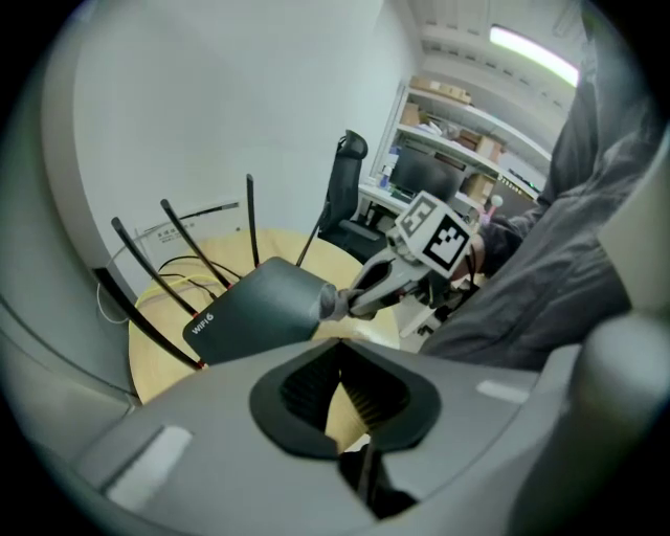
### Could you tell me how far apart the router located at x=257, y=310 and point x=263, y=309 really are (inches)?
0.4

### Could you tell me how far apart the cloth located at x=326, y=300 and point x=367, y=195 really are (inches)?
48.8

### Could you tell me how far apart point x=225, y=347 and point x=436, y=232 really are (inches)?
12.1

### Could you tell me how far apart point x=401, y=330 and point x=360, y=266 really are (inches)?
35.8

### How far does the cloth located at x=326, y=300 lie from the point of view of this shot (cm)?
22.2

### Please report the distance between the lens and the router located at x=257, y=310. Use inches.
9.7

